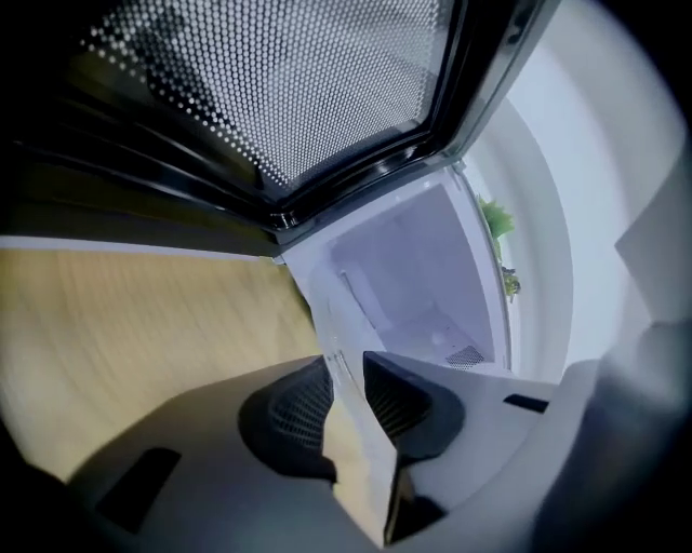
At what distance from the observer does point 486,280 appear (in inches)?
6.71

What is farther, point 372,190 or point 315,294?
point 315,294

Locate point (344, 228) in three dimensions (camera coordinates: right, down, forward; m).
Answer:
(-0.002, -0.056, 0.184)

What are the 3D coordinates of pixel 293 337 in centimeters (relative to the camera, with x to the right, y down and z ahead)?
(-6.3, 7.3, 18.4)

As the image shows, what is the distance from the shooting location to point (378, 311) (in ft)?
1.56

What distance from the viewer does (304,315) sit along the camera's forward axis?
0.711 ft

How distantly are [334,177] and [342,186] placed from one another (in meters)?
0.01

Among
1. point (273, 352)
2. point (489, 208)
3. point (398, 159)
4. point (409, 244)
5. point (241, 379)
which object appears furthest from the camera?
point (409, 244)

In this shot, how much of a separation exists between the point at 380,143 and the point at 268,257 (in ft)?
0.57

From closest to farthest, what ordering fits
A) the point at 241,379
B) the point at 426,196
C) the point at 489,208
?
the point at 241,379 < the point at 426,196 < the point at 489,208

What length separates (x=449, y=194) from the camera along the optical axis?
0.16 metres

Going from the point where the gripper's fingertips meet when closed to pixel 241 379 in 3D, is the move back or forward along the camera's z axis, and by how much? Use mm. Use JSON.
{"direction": "back", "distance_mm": 49}

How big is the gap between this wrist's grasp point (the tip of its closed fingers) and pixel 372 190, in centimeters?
14.6

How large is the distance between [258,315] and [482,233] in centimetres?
27.0

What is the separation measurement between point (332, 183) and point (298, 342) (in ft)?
0.59

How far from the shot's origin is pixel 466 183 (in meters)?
0.15

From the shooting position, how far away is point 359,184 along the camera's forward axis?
0.14m

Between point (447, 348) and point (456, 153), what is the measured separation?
1.081 ft

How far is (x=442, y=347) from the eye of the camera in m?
0.30

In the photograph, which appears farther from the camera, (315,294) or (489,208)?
(489,208)

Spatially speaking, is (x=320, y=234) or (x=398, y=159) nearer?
(x=398, y=159)

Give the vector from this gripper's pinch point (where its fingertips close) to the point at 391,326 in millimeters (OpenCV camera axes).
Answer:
(133, 101, 370)

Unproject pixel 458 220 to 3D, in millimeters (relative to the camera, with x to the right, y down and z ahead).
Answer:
(133, -66, 165)

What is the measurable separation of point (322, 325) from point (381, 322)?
315 millimetres

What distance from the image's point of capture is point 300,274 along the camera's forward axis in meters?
0.20

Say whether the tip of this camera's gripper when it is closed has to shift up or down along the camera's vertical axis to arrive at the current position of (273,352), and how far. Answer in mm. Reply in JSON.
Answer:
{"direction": "down", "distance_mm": 24}

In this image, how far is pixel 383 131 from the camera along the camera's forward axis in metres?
0.10
